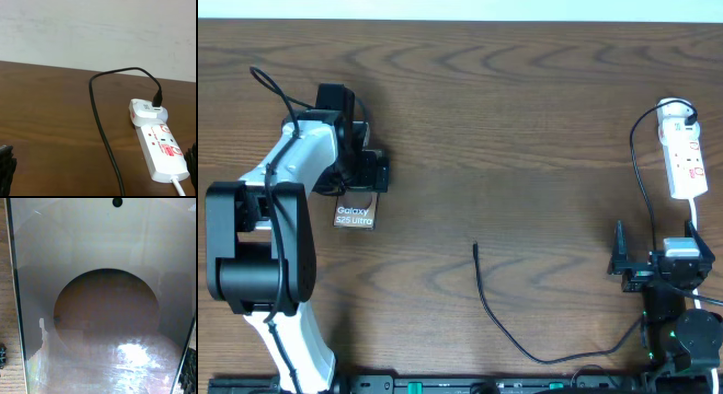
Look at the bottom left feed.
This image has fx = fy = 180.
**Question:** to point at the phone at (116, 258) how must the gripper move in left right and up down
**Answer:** right by 0.4 inches; up by 2.1 inches

